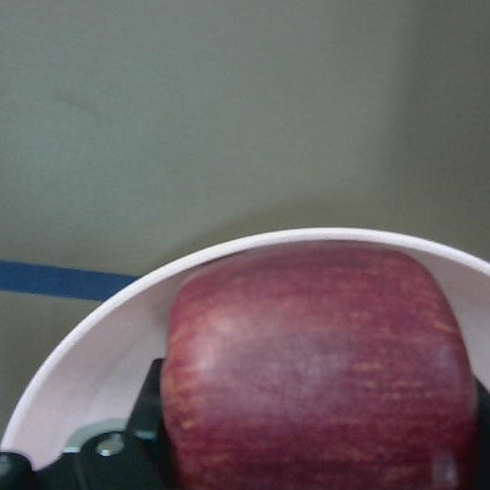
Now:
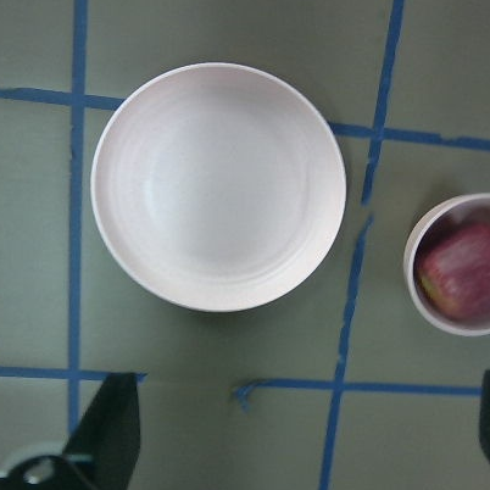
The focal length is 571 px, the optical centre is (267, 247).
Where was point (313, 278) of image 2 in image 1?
out of view
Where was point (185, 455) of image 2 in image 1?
out of view
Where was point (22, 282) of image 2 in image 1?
out of view
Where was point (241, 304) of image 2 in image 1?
out of view
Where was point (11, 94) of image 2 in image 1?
out of view
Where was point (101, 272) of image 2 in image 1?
out of view
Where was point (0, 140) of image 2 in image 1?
out of view
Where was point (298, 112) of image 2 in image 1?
out of view
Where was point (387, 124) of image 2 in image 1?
out of view
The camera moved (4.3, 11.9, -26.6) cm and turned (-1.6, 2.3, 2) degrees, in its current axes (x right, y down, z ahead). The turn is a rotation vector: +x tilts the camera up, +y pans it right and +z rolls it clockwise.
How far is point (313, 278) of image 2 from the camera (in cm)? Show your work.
In image 1: out of view, so can't triangulate
Estimated depth ≈ 50.0 cm
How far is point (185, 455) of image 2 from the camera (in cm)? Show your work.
In image 1: out of view, so can't triangulate
Estimated depth ≈ 53.4 cm
